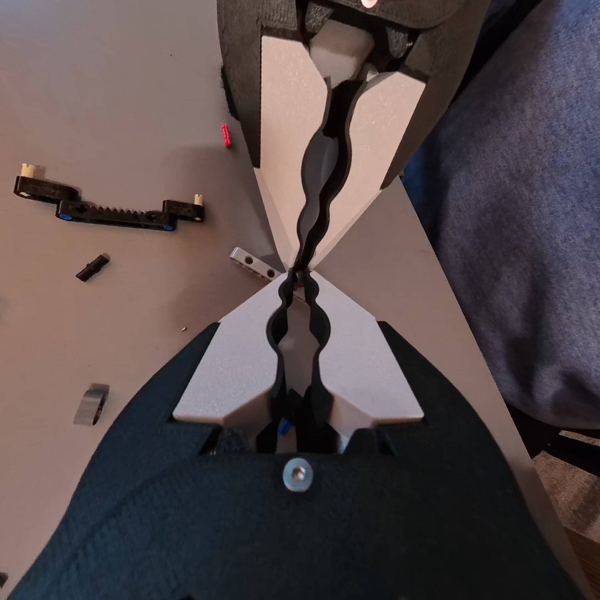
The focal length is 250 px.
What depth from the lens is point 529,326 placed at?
0.21m

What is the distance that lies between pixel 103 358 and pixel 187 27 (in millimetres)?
235

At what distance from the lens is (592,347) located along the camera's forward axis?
180mm

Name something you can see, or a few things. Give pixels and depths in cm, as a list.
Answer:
- small red axle [226, 135]: 17.2 cm
- short black pin [92, 267]: 13.1 cm
- grey link [91, 403]: 11.9 cm
- black gear-rack assembly [113, 211]: 13.7 cm
- grey table [97, 81]: 15.5 cm

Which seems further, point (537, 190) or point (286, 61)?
point (537, 190)

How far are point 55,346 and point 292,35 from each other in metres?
0.17

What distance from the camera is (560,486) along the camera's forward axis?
128.7 cm

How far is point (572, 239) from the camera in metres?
0.17

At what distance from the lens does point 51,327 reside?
12.5 centimetres

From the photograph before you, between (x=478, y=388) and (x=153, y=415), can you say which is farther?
(x=478, y=388)

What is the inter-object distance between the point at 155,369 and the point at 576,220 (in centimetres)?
28.1

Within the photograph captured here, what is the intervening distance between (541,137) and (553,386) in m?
0.20

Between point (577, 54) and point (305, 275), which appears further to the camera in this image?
point (577, 54)

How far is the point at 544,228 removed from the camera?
0.18m

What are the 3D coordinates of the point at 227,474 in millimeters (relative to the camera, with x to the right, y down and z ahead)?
(-14, 34, 49)

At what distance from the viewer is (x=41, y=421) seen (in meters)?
0.12

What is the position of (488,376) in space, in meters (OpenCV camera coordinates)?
(0.160, 0.065, 0.214)

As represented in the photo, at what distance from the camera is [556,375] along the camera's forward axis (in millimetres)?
207
